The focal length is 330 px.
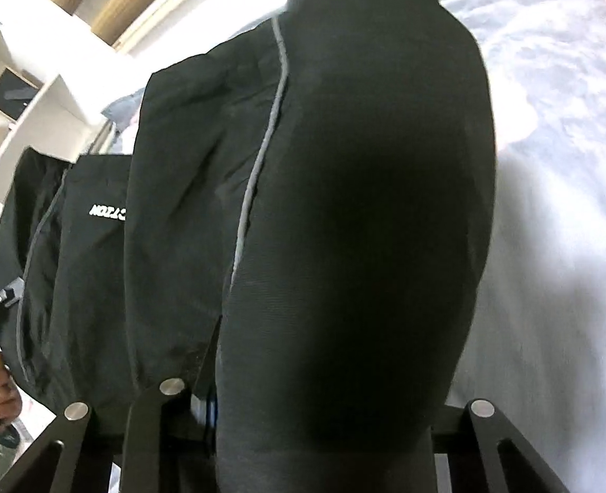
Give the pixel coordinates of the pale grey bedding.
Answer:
(595,208)

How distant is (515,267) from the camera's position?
214 millimetres

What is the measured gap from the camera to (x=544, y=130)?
25.0 centimetres

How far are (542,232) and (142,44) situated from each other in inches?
41.36

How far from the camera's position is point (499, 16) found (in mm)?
316

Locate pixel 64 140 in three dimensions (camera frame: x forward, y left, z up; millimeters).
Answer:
(992, 946, 427)

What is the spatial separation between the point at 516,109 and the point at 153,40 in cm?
93.6

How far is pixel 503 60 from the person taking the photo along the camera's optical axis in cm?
30.4

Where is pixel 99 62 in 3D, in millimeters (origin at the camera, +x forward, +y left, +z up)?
(804, 672, 627)

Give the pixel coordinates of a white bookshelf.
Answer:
(30, 102)

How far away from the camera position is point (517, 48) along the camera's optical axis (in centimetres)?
29.4

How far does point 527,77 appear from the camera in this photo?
0.278 metres

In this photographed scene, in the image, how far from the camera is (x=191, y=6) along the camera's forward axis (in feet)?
2.083

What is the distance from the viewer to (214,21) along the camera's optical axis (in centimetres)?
68.0

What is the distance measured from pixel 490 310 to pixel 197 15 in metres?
0.896

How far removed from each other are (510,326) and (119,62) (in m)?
1.170
